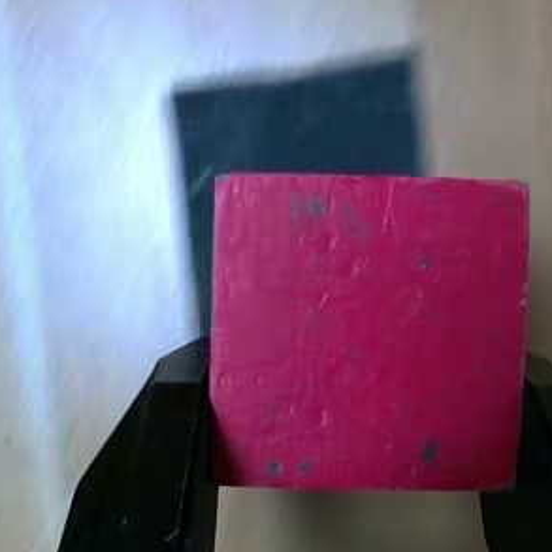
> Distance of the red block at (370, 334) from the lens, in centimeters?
10.0 cm
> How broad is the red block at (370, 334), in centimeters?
4.3 cm
